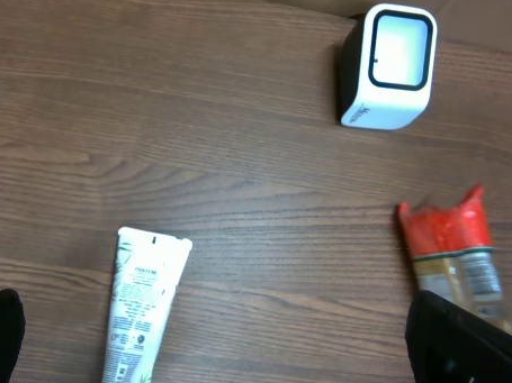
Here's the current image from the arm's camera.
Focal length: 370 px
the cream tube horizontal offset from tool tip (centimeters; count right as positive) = -6
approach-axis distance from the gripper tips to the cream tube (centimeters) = 19
